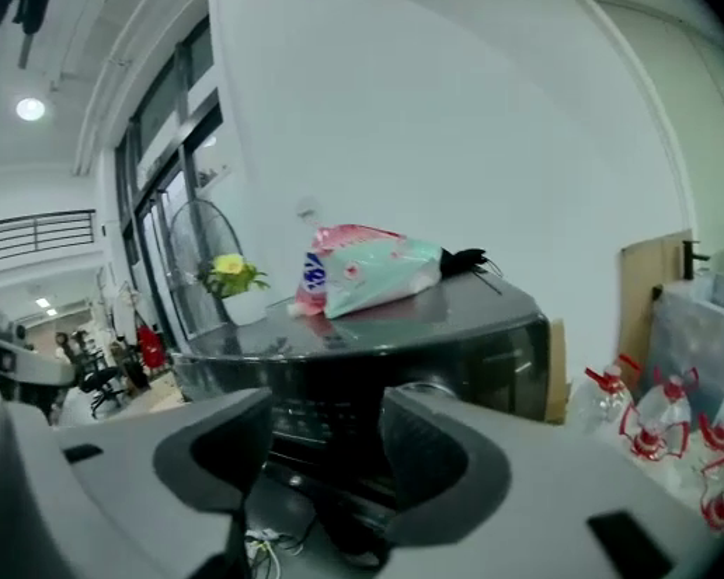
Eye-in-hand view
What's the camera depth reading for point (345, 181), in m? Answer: 0.880 m
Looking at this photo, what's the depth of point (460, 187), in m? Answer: 0.763 m
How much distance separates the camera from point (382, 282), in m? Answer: 0.257 m
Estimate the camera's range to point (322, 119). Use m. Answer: 0.827 m
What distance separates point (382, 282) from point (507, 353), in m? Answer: 0.154 m
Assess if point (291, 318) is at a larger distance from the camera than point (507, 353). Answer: yes
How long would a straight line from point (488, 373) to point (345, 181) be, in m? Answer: 0.930 m
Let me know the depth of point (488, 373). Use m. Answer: 0.141 m
